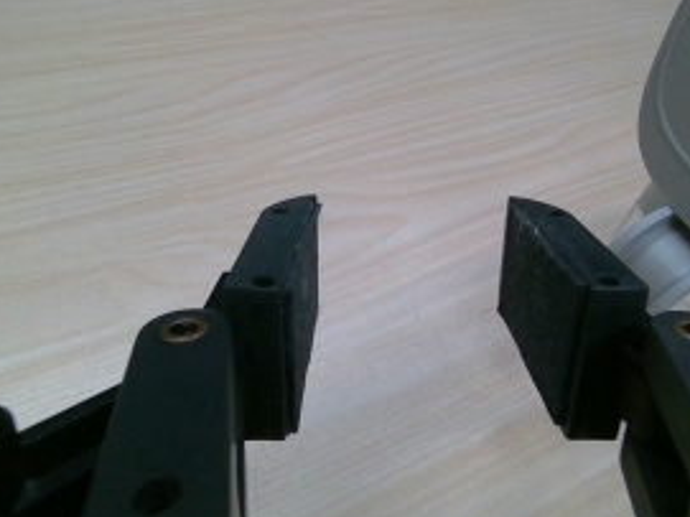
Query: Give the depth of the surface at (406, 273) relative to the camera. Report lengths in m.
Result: roughly 0.238 m
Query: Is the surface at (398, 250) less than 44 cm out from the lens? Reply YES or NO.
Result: YES
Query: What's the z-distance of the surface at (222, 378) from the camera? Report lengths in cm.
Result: roughly 6.7 cm
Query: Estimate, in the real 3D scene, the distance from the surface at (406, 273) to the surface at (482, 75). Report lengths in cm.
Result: roughly 17.9 cm
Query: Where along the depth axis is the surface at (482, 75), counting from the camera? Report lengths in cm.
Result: roughly 35.0 cm
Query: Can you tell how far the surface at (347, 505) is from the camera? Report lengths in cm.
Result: roughly 17.6 cm
